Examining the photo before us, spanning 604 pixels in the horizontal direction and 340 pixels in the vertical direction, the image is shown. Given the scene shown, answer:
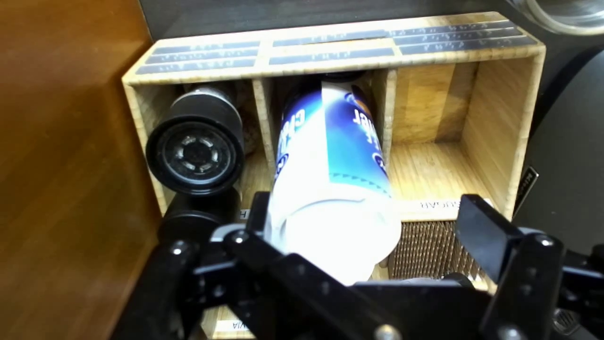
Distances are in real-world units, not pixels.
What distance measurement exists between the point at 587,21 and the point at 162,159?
234mm

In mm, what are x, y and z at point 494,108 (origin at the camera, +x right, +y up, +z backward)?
(162, 53, -292)

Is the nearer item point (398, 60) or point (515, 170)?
point (398, 60)

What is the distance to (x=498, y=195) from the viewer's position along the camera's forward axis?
294 mm

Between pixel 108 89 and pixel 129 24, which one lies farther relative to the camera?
pixel 129 24

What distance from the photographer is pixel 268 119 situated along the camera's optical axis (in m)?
0.279

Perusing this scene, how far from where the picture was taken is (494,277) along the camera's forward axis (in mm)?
132

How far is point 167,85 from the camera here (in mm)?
299

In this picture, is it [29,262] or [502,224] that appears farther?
[29,262]

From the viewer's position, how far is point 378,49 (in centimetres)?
25.4

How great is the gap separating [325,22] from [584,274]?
271mm

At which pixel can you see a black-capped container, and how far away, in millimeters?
[196, 156], 221 millimeters

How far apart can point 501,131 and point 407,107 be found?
94 millimetres

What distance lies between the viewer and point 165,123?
0.659 ft

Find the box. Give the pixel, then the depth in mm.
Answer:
(330,52), 259 mm

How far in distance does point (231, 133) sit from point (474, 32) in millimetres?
195

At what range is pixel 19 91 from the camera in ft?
0.573

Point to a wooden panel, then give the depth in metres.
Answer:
(71, 141), 0.211 metres

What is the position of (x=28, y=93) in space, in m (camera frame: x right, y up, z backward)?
(-0.142, 0.040, -0.180)

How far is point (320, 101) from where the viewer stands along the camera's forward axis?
258 mm
